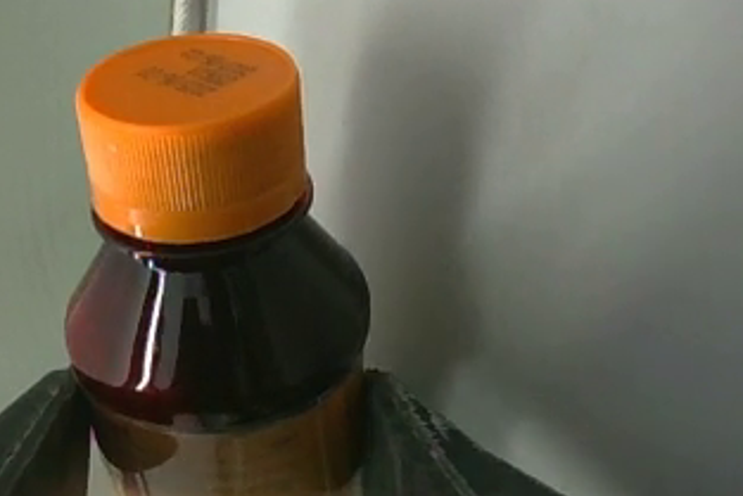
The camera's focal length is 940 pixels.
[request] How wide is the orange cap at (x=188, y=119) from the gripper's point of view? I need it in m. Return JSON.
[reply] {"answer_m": 0.027}
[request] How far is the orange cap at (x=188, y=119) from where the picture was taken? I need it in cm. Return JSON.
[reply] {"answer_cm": 10.9}
